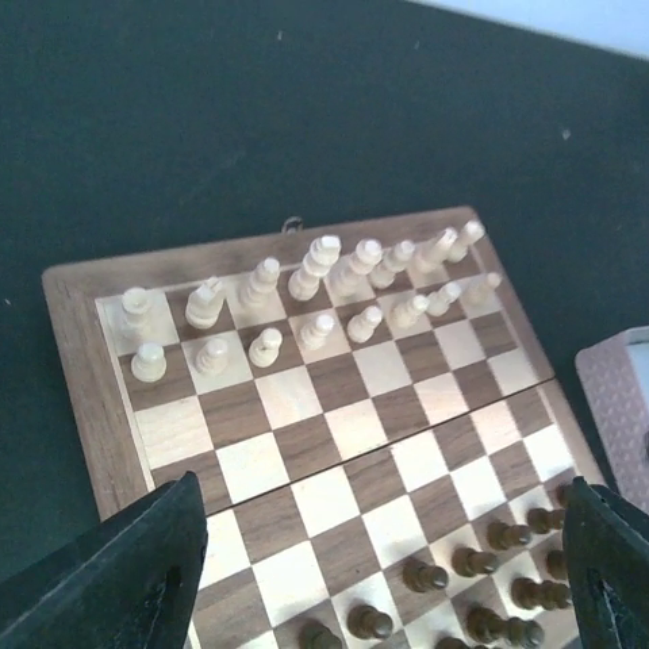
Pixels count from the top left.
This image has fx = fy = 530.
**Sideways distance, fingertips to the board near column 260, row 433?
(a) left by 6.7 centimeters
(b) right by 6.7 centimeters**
a

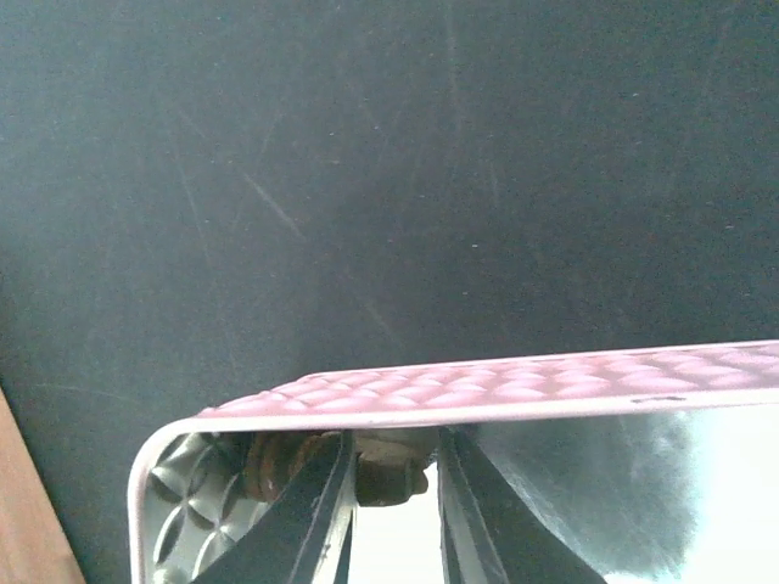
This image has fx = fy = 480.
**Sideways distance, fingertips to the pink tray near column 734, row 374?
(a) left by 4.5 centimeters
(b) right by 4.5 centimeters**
b

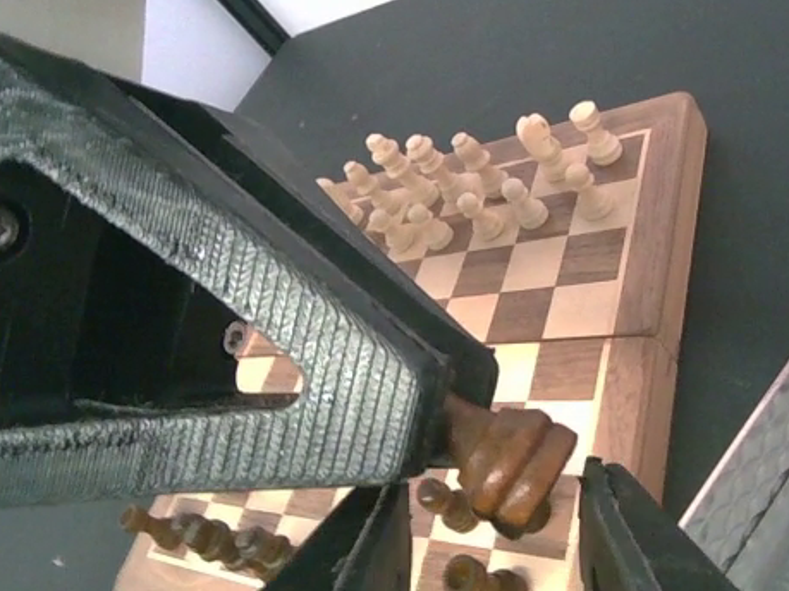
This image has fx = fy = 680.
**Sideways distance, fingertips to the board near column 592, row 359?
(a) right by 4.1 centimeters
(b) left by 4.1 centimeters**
a

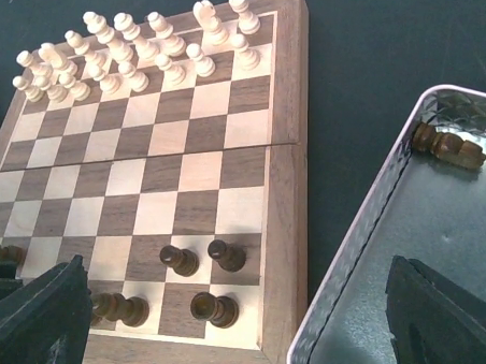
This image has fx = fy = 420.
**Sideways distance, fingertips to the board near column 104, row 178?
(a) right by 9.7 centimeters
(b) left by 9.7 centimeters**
b

